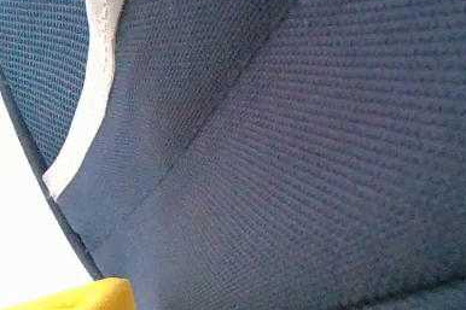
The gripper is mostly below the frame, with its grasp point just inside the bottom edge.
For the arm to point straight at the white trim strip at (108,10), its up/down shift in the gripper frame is 2.1 inches up.
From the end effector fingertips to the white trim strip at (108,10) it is 2.6 inches.
